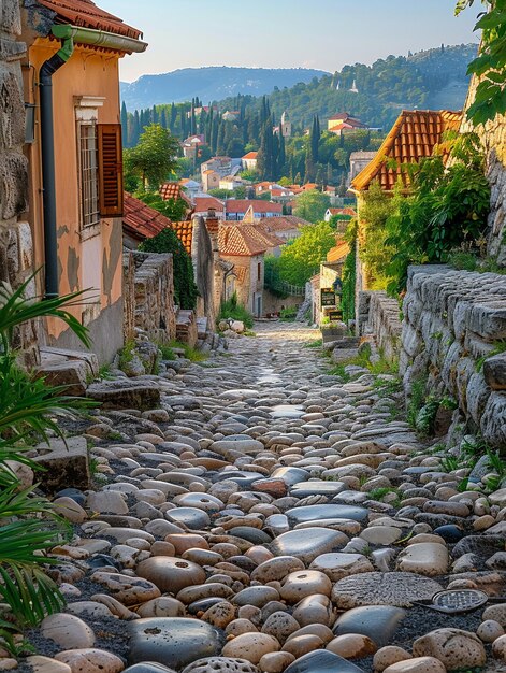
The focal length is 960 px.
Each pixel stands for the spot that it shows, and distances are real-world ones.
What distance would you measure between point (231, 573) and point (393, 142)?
16591 millimetres

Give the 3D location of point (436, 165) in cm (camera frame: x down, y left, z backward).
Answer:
(-194, -208, -1085)

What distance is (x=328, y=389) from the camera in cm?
1072

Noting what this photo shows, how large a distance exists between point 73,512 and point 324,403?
543 cm

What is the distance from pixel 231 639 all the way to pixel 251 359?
13.8 m

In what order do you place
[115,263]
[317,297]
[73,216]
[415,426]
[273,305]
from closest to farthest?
[415,426] < [73,216] < [115,263] < [317,297] < [273,305]

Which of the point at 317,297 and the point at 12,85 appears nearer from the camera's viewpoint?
the point at 12,85

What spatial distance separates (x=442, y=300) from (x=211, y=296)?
19.9m

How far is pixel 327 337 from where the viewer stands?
20.8 m

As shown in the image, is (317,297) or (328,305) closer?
(328,305)

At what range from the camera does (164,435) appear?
710cm

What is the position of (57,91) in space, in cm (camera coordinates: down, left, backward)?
(-204, 164, -800)

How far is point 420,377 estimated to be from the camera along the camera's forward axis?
7.98 m

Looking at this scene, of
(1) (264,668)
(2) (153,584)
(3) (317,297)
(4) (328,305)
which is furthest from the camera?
(3) (317,297)

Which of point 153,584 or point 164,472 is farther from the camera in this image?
point 164,472

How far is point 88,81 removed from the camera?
30.5ft

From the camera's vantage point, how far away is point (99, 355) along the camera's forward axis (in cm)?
964

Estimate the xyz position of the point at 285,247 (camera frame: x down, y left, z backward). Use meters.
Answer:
(-7.31, -2.66, -78.88)

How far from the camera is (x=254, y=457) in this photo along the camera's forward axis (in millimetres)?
6816

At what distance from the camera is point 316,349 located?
18.4 meters

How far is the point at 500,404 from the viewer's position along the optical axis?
5.01 metres

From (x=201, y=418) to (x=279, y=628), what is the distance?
495 cm

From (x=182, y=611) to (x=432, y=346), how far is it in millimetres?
4389
